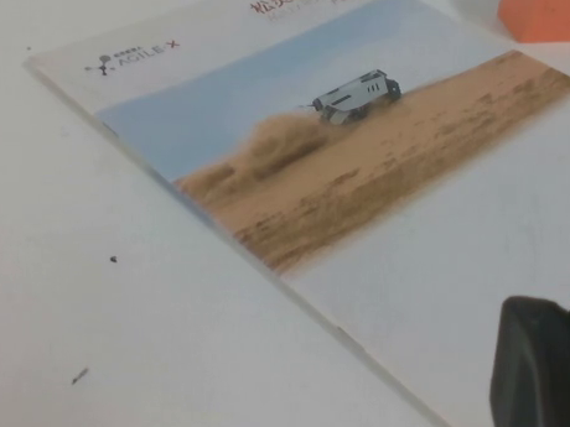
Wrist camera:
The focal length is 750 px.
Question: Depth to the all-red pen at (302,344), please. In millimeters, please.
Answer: No all-red pen in this image.

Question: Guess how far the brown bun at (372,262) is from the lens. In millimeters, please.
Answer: No brown bun in this image.

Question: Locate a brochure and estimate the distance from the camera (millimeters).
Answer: (355,154), 352 millimeters

